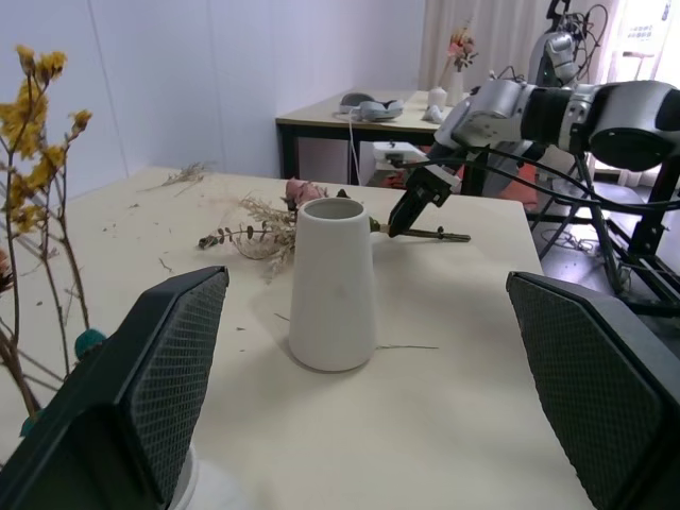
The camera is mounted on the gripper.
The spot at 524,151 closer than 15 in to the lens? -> nope
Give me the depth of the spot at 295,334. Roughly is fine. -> Roughly 36 cm.
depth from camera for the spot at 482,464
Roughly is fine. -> Approximately 29 cm.
